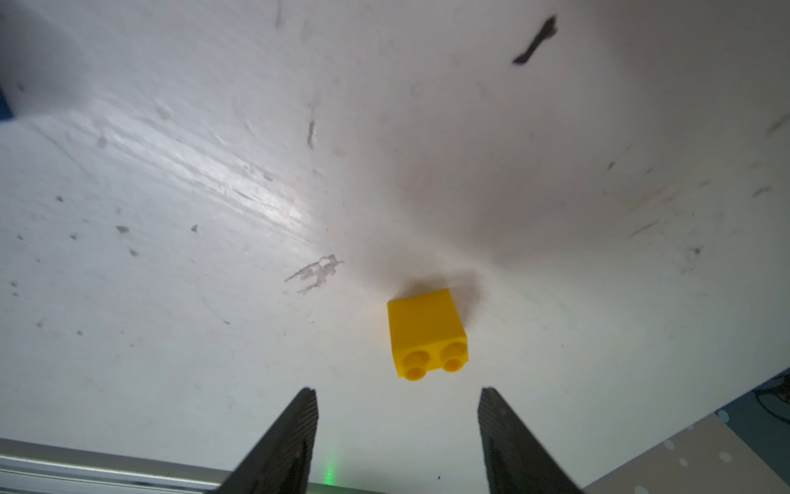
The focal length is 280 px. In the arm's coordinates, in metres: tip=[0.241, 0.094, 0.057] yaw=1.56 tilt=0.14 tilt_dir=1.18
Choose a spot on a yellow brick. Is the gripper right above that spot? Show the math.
Yellow brick: at (426, 328)
Going straight down, the gripper lands at: (388, 333)
Offset right in the image ≈ 0.016 m
Offset up in the image ≈ 0.001 m
Image right, in the arm's axes = (cos(yaw), sin(yaw)) = (cos(1.56), sin(1.56)) = (0.011, 1.000)
Image up, in the arm's axes = (-sin(yaw), cos(yaw)) = (-1.000, 0.011)
Move = offset right * image right + offset up * image up = 0.016 * (0.011, 1.000) + 0.001 * (-1.000, 0.011) = (-0.001, 0.016) m
Goal = tip + move = (0.241, 0.094) + (-0.001, 0.016) = (0.240, 0.110) m
Length of the move = sqrt((-0.001)^2 + 0.016^2) = 0.016 m
Lined up (within 0.02 m)? 0.016 < 0.02, so yes
